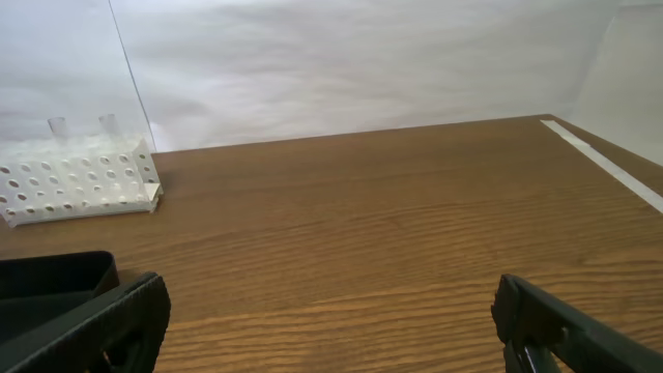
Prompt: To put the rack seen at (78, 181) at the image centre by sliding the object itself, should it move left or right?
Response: right

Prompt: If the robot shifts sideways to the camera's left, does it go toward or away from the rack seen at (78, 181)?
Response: toward

